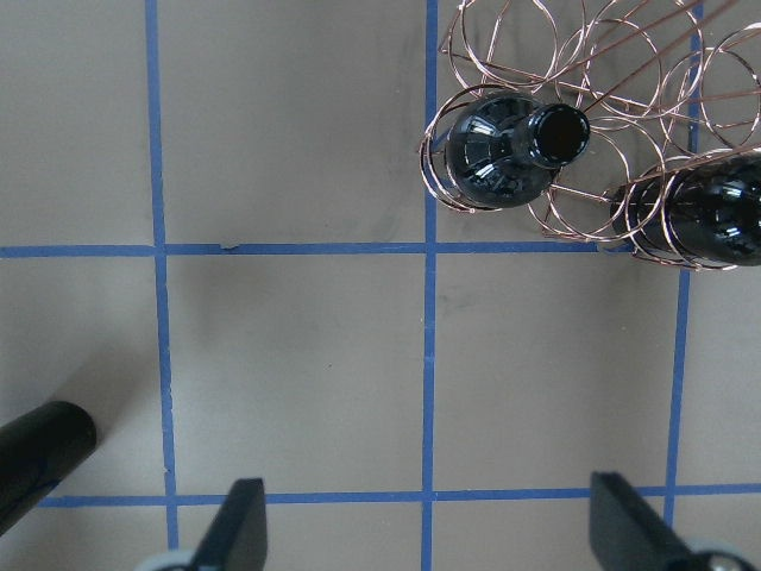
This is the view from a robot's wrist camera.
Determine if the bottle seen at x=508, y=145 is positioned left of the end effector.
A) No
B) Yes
A
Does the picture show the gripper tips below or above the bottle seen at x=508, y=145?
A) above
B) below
B
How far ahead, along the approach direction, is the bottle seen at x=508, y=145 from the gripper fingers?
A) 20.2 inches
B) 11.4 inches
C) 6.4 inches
C
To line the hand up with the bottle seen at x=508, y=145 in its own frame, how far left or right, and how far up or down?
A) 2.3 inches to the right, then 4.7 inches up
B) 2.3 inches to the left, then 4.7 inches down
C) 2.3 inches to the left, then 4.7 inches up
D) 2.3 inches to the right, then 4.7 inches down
A
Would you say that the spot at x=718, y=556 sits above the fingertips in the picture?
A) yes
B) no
B
